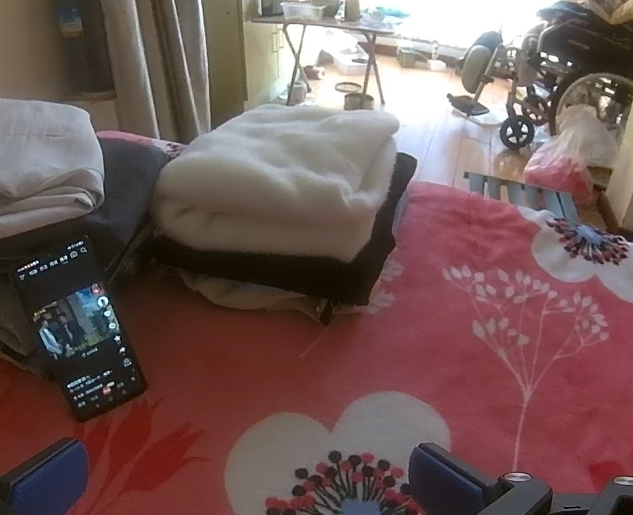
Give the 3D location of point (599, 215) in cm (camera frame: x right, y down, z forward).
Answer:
(106.0, -18.9, 166.3)

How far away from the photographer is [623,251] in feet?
2.066

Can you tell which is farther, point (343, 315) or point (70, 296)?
point (343, 315)

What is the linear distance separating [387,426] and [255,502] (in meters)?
0.131

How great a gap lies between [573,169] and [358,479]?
5.268 ft

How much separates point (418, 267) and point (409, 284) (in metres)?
0.033

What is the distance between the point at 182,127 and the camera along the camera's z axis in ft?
5.554

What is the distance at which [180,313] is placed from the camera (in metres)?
0.507

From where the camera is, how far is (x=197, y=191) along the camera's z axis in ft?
1.538

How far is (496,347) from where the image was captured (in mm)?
486

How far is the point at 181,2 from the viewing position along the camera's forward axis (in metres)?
1.489

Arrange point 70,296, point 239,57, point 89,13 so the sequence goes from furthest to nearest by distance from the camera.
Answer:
point 239,57 → point 89,13 → point 70,296

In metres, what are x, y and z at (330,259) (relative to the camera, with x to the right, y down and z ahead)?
(0.014, 0.002, 0.473)

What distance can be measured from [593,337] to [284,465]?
376 mm

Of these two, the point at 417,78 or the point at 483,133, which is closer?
the point at 483,133

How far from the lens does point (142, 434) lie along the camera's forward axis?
391 mm

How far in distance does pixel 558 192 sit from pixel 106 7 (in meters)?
1.380

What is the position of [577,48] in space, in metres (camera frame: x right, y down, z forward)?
(1.038, -0.845, 1.664)

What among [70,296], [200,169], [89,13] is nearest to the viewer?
[70,296]

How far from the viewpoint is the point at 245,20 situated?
6.118 ft

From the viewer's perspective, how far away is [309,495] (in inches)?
13.97

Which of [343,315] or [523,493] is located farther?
[343,315]

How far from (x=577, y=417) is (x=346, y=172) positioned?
0.324m
